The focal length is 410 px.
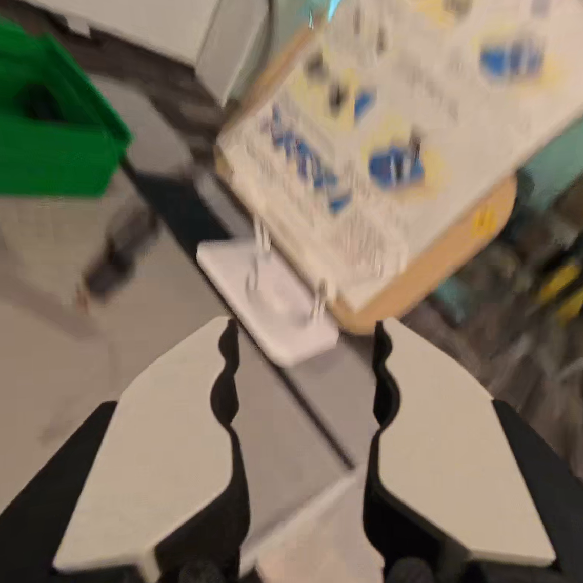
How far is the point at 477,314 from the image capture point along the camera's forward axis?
3435 mm

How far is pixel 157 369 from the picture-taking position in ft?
0.338

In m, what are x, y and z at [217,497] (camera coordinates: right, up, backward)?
(-0.013, -0.036, -0.067)

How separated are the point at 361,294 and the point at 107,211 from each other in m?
0.368

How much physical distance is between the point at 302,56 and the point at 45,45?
0.355 meters

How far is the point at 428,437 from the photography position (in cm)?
7.9

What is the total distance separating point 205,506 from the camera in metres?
0.066

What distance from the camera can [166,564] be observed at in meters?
0.060

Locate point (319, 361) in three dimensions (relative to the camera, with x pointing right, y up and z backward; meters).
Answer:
(0.044, -0.112, -0.614)

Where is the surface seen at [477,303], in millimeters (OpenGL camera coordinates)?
(1644, -144, -3572)

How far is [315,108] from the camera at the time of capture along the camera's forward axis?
528 millimetres

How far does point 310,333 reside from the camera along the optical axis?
2.113 ft

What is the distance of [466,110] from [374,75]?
0.373 ft

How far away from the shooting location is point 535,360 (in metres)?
3.481

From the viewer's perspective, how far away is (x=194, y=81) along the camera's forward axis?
354.3 cm
